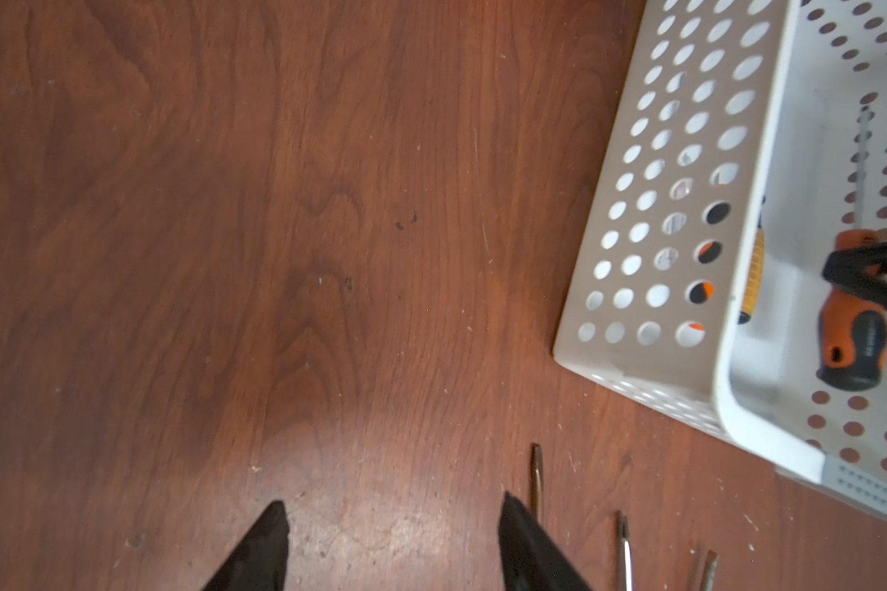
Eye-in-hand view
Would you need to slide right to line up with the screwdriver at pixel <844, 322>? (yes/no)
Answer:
Yes
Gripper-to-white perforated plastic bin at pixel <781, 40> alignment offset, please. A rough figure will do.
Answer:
14 cm to the right, 10 cm up
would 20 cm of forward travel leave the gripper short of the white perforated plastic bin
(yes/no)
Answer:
No
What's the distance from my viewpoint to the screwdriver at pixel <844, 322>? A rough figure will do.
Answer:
24 cm
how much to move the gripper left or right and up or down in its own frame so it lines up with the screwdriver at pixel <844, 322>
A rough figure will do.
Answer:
28 cm to the right, 3 cm down
